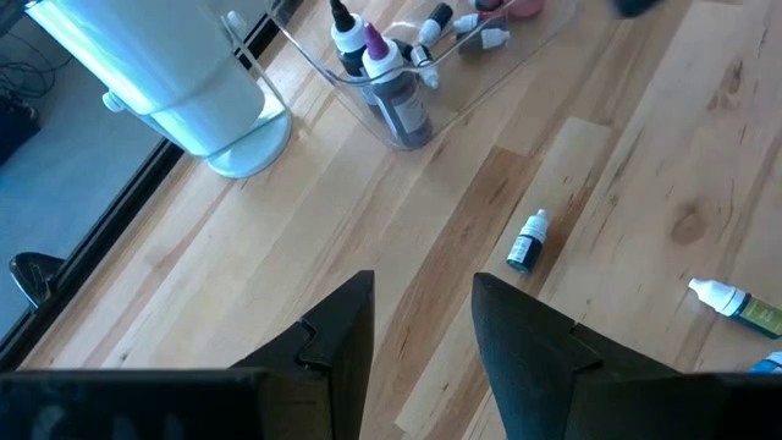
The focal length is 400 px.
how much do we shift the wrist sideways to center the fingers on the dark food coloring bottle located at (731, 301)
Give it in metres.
right by 0.194
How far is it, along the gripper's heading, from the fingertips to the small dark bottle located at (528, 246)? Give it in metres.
0.164
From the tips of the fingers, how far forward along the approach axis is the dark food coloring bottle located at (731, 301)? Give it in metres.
0.111
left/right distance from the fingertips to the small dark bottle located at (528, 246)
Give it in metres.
right by 0.086
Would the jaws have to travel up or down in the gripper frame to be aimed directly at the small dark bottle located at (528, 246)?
down
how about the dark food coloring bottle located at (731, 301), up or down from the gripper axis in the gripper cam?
down
